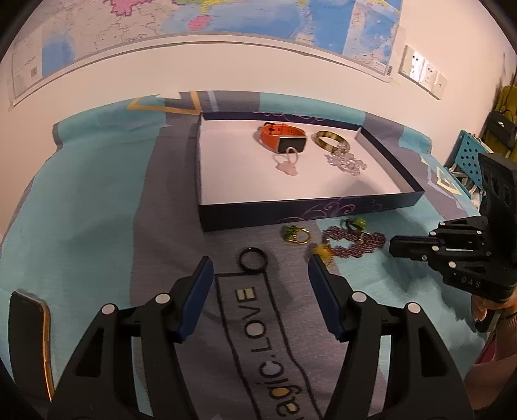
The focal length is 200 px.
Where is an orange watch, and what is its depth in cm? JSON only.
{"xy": [283, 137], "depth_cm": 23.8}
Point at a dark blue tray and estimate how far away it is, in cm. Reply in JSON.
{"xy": [310, 212], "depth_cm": 17.6}
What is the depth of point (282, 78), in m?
0.315
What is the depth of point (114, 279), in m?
0.116
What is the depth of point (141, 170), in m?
0.199
